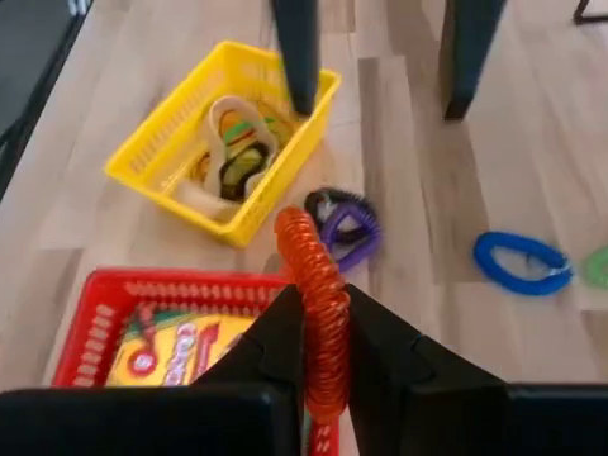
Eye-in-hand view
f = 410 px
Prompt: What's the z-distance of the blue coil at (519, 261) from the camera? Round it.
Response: ~0.29 m.

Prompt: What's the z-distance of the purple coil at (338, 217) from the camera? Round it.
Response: ~0.29 m.

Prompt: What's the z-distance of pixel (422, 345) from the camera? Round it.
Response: ~0.07 m.

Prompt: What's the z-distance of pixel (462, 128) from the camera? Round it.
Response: ~0.35 m.

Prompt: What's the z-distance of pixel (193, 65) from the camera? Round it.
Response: ~0.41 m.

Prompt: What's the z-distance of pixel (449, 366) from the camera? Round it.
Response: ~0.06 m.

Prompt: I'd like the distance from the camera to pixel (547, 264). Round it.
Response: ~0.28 m.

